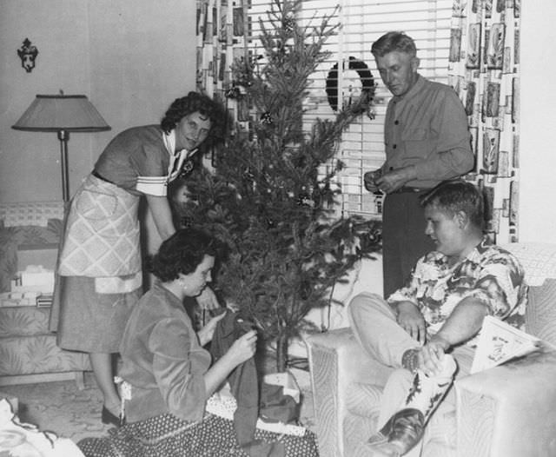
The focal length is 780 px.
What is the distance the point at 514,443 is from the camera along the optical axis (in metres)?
2.13

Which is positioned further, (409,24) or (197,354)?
(409,24)

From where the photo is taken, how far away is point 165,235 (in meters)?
3.14

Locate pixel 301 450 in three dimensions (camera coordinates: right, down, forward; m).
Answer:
(0.07, 0.69, 2.41)

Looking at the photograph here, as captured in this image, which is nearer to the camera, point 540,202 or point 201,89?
point 540,202

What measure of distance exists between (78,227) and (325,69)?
154 cm

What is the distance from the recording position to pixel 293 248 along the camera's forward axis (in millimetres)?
3441

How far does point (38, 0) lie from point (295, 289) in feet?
9.17

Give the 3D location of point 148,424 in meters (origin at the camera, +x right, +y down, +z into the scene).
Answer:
(-0.40, 0.60, 2.38)

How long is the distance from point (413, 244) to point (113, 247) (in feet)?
4.12

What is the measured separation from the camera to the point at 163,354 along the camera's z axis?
2303mm

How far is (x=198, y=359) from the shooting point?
7.86 feet

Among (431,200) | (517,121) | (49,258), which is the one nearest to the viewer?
(431,200)

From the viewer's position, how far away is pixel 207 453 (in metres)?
2.36

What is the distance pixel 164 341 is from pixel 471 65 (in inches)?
74.3

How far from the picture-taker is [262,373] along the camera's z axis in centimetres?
384

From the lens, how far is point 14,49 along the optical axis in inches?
192

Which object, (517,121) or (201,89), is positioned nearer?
(517,121)

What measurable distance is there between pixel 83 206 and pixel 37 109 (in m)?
1.39

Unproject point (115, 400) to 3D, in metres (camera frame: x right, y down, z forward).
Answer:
(-0.70, 0.74, 3.33)

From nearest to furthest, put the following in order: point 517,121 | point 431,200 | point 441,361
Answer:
1. point 441,361
2. point 431,200
3. point 517,121

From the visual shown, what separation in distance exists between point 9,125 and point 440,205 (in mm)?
3291

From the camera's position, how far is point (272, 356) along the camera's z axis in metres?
4.19
